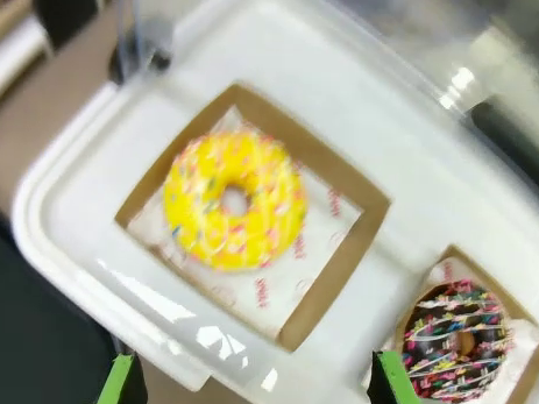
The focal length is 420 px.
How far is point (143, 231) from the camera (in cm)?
26.6
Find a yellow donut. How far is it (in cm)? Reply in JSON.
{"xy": [249, 160], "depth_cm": 26.3}
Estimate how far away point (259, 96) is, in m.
0.28
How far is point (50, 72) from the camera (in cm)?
28.7
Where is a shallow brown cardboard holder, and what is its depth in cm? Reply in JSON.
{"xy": [303, 146], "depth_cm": 29.7}
